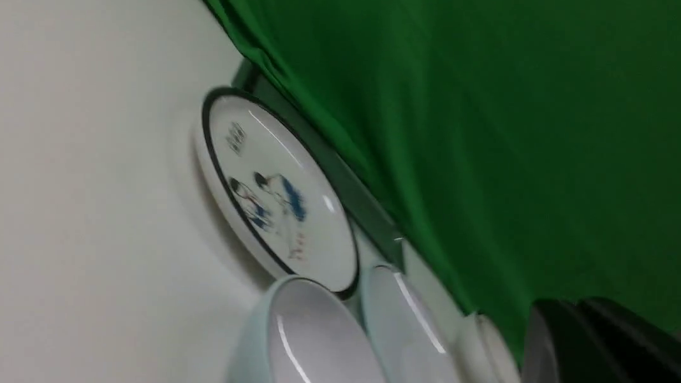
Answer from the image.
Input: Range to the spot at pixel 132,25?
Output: Its depth is about 438 mm.
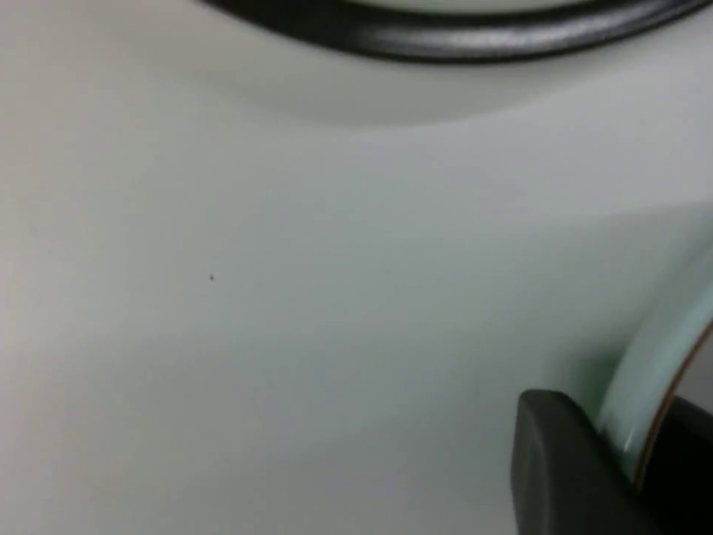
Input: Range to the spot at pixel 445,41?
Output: Its depth is about 122 mm.
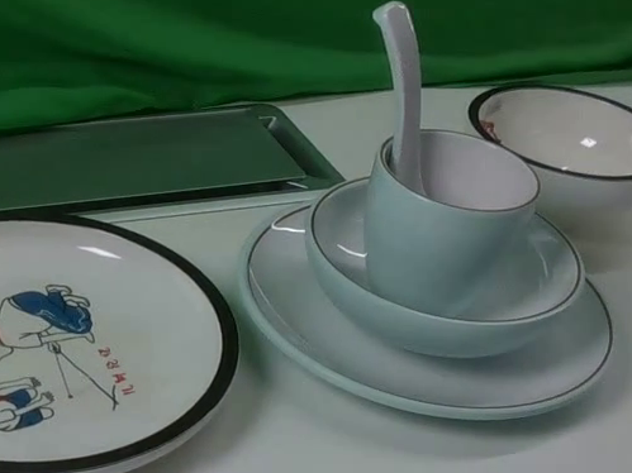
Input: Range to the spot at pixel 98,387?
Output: Its depth is about 494 mm.
